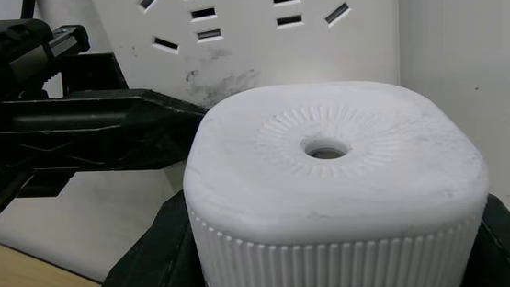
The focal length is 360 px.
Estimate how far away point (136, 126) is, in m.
0.11
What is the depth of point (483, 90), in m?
0.17
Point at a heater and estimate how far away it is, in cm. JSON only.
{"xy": [336, 197], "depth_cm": 5.8}
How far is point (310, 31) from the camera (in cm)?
10.2
